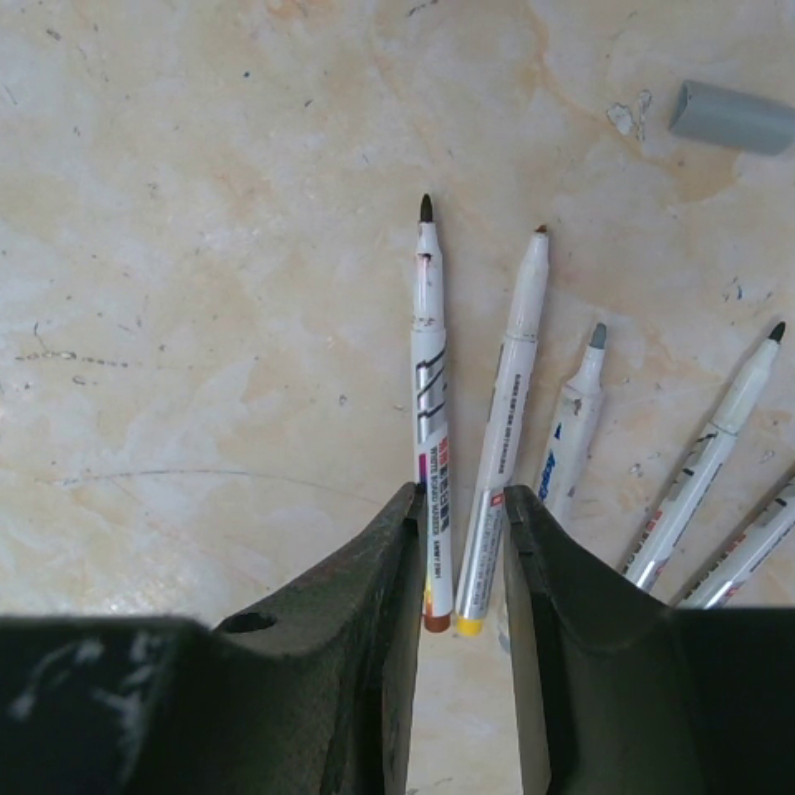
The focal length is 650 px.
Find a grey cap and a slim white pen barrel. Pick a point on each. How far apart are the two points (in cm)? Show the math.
Grey cap: at (713, 115), depth ≈ 16.1 cm
Slim white pen barrel: at (525, 310), depth ≈ 17.9 cm
Gap in the image plane ≈ 6.5 cm
Depth gap = 17.9 − 16.1 = 1.8 cm
Distance = √(gap in the image plane² + depth gap²) = √(6.5² + 1.8²) = 6.7 cm
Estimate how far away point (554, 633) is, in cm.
7.1
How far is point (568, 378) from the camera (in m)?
0.193
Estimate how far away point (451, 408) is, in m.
0.195
